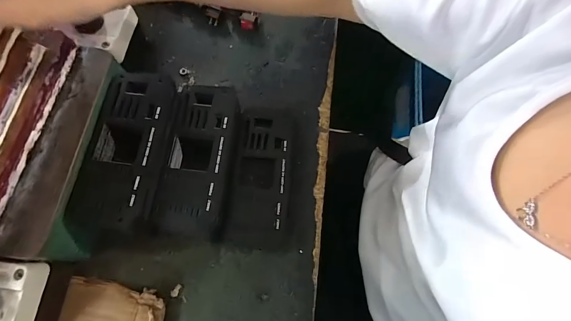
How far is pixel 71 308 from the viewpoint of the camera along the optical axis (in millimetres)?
276

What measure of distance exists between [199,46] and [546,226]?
371 millimetres

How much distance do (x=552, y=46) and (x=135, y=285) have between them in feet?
1.228

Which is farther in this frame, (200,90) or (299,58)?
(299,58)

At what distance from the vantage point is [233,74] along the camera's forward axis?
1.191 feet

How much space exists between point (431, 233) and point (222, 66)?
28.6 cm

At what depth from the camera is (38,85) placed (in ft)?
0.848

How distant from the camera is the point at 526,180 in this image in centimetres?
21.0

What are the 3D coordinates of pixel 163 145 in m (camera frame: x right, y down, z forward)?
(-0.110, -0.014, 0.274)

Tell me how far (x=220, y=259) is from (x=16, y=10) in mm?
237

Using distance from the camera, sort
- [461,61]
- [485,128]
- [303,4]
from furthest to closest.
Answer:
[303,4]
[461,61]
[485,128]

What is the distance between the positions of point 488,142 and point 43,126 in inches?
14.58

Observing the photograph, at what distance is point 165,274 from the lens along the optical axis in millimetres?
291

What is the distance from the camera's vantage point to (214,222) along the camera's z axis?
0.269 metres

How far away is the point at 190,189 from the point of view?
27.2cm

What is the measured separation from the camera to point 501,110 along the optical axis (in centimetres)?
23.2

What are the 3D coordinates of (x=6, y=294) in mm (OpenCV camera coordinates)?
(-213, 102, 233)

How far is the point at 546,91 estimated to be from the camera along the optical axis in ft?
0.671

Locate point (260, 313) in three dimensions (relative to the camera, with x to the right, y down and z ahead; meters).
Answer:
(-0.023, 0.141, 0.281)

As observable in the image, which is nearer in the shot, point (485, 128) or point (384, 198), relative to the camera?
point (485, 128)

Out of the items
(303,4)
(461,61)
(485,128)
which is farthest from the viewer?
(303,4)

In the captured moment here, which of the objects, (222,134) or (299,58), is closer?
(222,134)

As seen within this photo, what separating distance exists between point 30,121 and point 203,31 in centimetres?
20.8
